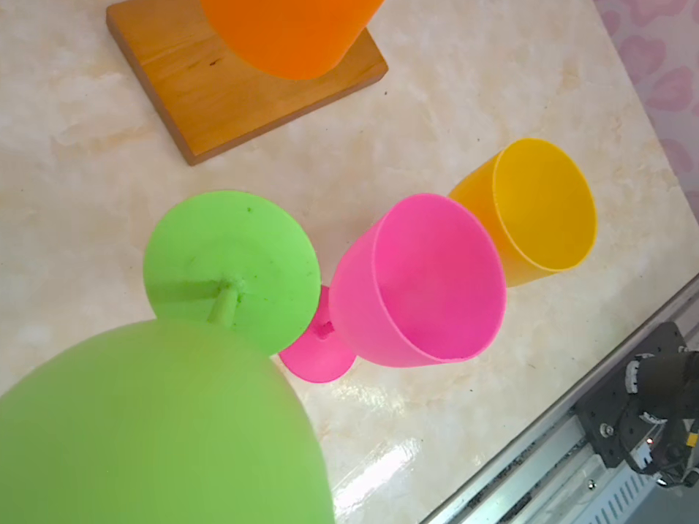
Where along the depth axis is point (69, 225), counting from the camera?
~33.2 cm
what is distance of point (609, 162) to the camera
~63.2 cm
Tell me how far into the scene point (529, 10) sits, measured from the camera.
~63.7 cm
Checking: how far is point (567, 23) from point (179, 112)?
~53.6 cm
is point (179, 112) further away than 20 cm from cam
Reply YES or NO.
YES
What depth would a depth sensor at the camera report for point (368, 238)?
~24.8 cm
